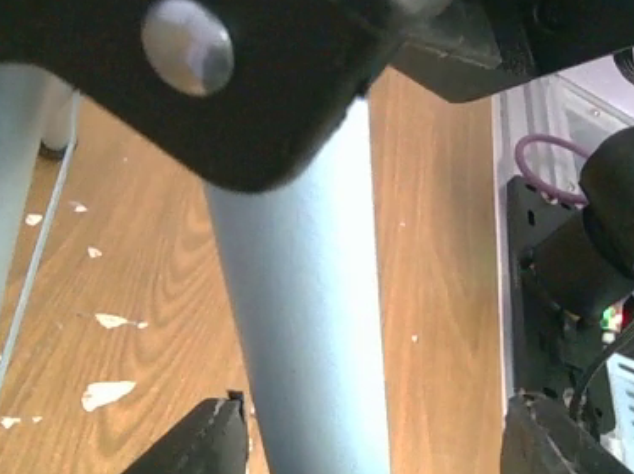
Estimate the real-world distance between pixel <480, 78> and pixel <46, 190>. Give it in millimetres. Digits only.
267

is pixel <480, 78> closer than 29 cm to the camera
Yes

